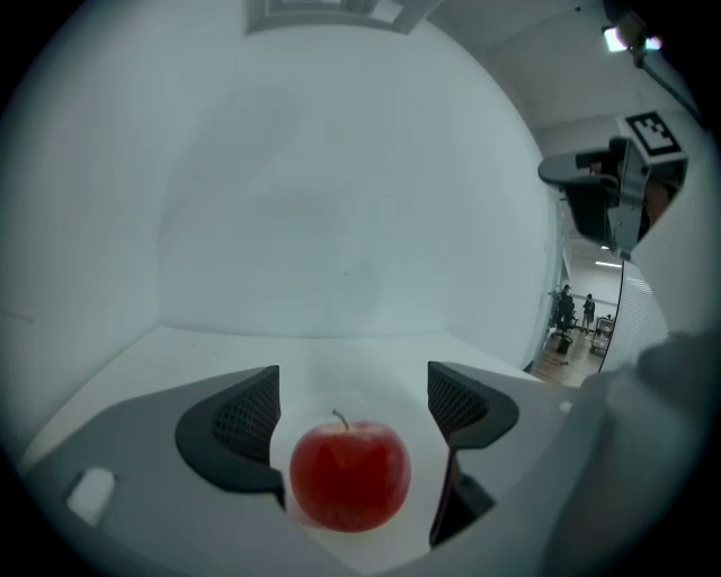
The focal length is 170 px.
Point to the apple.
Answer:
[349, 475]

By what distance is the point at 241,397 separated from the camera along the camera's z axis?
0.044m
